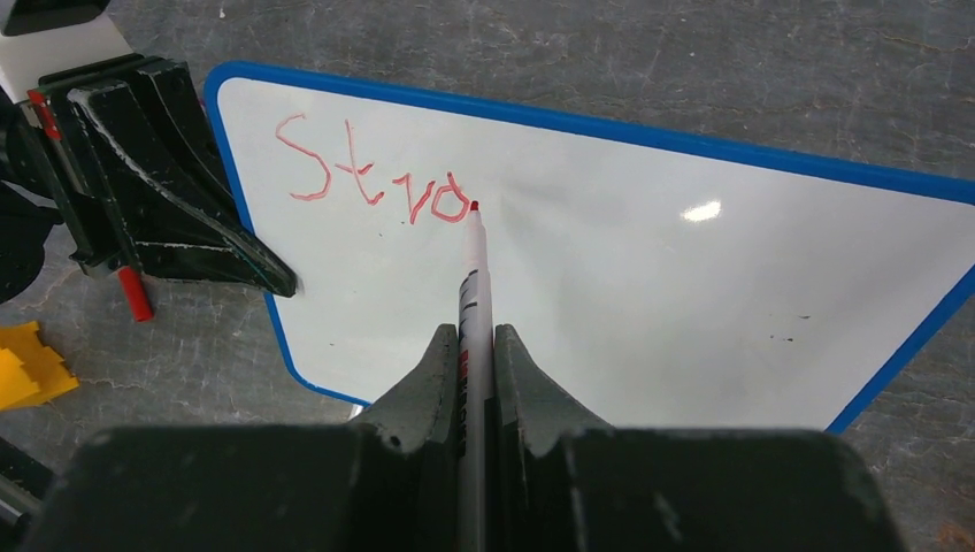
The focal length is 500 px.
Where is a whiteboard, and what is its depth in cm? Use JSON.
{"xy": [729, 278], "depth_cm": 19.4}
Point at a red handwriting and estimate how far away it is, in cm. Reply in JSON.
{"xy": [452, 189], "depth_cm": 20.2}
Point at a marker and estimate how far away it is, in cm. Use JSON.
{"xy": [475, 328], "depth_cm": 12.9}
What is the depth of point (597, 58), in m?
0.35
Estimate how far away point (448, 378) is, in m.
0.10
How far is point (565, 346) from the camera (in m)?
0.24
